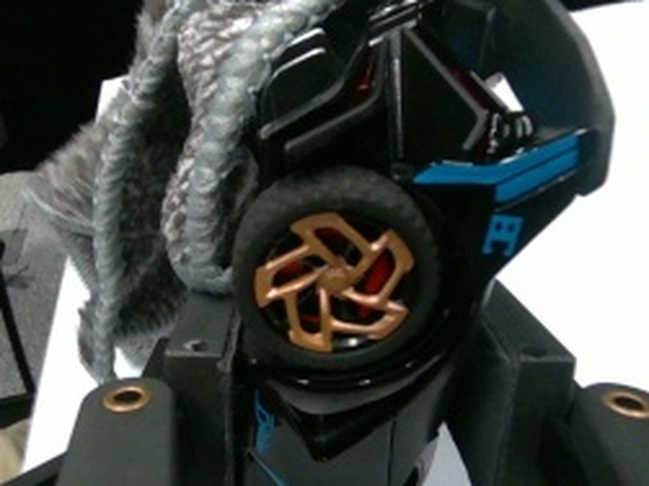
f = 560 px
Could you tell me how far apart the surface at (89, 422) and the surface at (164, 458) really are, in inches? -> It's about 0.4 inches.
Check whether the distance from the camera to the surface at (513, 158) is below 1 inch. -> no
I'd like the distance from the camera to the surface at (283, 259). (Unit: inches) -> Looks like 2.6 inches.
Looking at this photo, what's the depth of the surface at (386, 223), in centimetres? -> Estimated at 6.6 centimetres.
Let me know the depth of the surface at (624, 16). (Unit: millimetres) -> I'd estimate 509 millimetres.
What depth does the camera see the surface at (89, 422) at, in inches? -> 2.4 inches, roughly.
